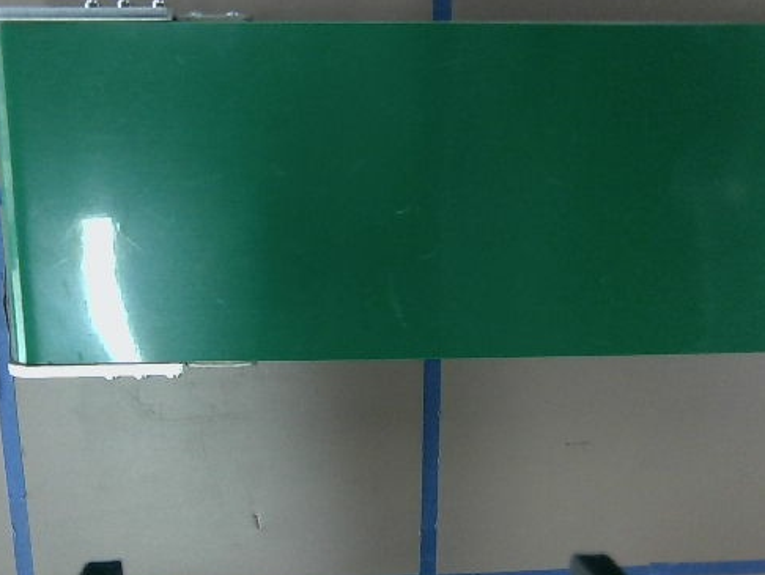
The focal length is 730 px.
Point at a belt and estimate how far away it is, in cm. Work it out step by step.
Location: (405, 185)
Endpoints: (384, 24), (384, 358)
Apparent size = 358 - 24 = 334 px
Actual size ≈ 15.0 cm
Depth = focal length × actual size / apparent size = 730 × 15.0 / 334 = 32.8 cm
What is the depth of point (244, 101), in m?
0.321
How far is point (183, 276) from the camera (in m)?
0.336
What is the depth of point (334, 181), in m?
0.330
